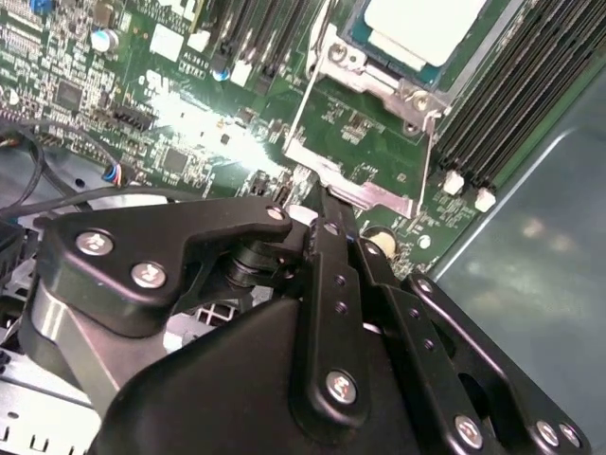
Input: Am I right that the point at x=421, y=401 is closer to the camera than the point at x=387, y=234, or not? Answer yes or no.
Output: Yes
Input: I'd like the distance from the camera to the point at x=16, y=68. Tell me briefly.
Output: The point at x=16, y=68 sits about 7.1 inches away.
Input: I'd like the distance from the camera to the point at x=241, y=393. Tell me briefly.
Output: About 2.4 inches.
Input: Let me know the depth of the point at x=382, y=44. Tell me briefly.
Output: Maybe 6.5 inches.
